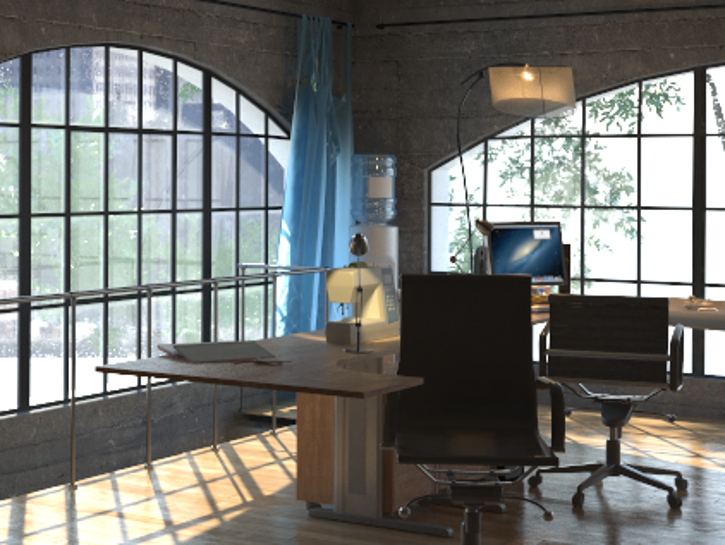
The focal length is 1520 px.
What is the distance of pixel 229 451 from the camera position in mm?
7405

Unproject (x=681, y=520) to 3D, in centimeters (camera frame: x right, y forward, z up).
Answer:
(124, 617, -96)

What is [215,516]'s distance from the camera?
600cm

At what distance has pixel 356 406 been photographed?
592 cm

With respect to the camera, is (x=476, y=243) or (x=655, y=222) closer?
(x=655, y=222)

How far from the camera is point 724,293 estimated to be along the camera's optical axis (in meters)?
22.0

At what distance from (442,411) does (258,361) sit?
0.72m

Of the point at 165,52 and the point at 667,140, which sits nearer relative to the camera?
the point at 165,52

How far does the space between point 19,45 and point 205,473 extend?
7.05ft

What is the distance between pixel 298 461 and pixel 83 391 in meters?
23.0

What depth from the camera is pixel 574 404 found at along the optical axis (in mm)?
9128

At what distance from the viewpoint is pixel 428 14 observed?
9.43 m

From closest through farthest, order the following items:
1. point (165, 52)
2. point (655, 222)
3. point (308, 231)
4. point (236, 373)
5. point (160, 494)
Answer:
point (236, 373)
point (160, 494)
point (165, 52)
point (308, 231)
point (655, 222)

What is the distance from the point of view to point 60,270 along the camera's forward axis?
117 feet

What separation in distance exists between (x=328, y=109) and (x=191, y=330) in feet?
97.7

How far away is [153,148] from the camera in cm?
3964

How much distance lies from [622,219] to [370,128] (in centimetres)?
2364

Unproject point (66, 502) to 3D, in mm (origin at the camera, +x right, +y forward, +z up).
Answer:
(-1211, 6175, -941)

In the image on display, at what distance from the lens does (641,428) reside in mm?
8331

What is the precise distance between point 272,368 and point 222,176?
35460 mm

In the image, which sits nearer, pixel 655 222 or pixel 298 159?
pixel 298 159

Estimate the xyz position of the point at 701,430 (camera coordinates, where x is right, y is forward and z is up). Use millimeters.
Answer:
(1780, 8327, -827)

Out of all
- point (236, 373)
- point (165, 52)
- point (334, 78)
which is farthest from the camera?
point (334, 78)
